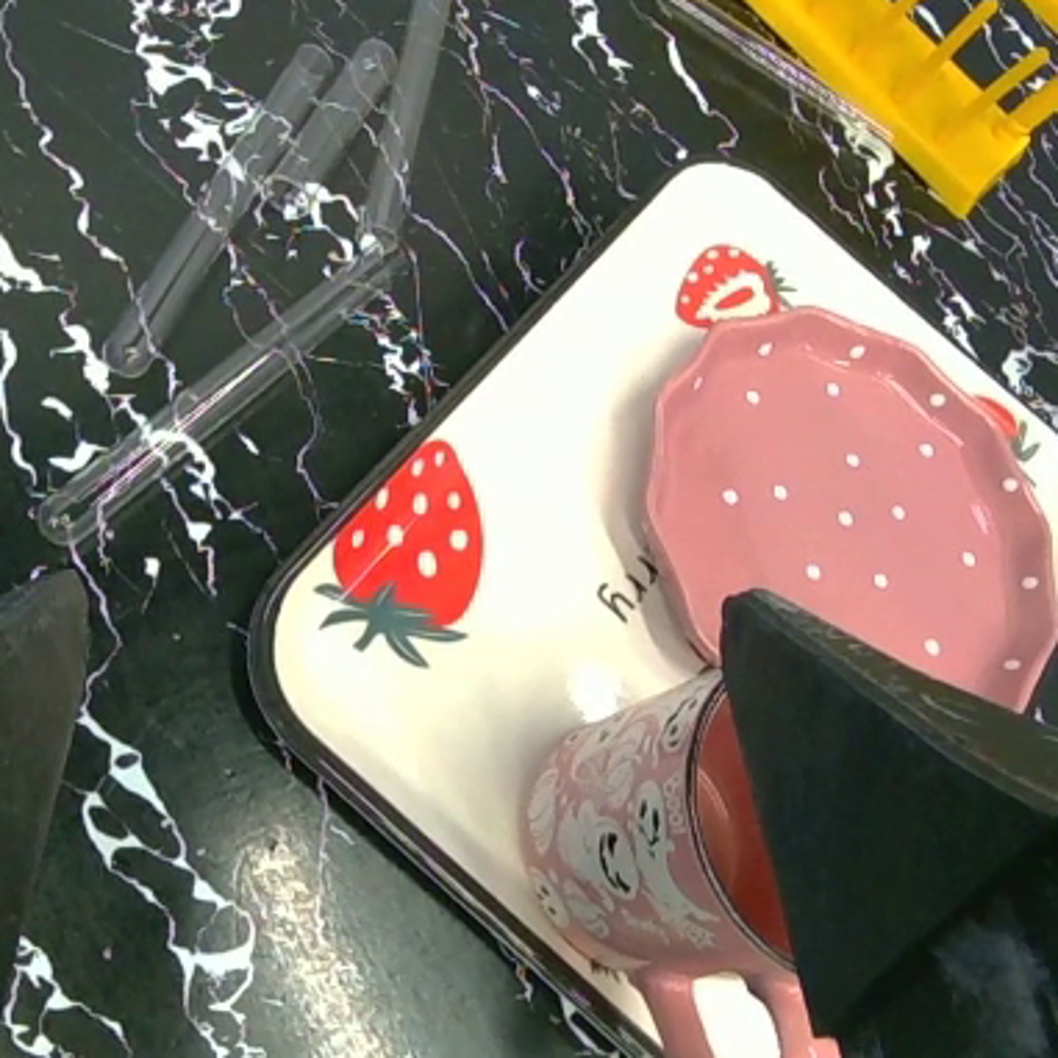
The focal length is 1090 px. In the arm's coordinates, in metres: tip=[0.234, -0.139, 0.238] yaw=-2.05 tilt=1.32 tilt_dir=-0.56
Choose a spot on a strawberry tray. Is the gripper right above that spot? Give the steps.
Strawberry tray: pixel (504, 623)
Where the gripper would land: (204, 816)
Error right in the image: about 0.103 m
Error up in the image: about 0.074 m
Image right, in the arm's axes = (cos(yaw), sin(yaw)) = (cos(-2.05), sin(-2.05)) = (-0.461, -0.887)
Image up, in the arm's axes = (-sin(yaw), cos(yaw)) = (0.887, -0.461)
Move = error right * image right + error up * image up = 0.103 * (-0.461, -0.887) + 0.074 * (0.887, -0.461) = (0.018, -0.125) m
Goal = tip + move = (0.234, -0.139) + (0.018, -0.125) = (0.252, -0.264) m
Length of the move = sqrt(0.018^2 + (-0.125)^2) = 0.126 m
Lined up (within 0.02 m)? 0.126 >= 0.02, so no
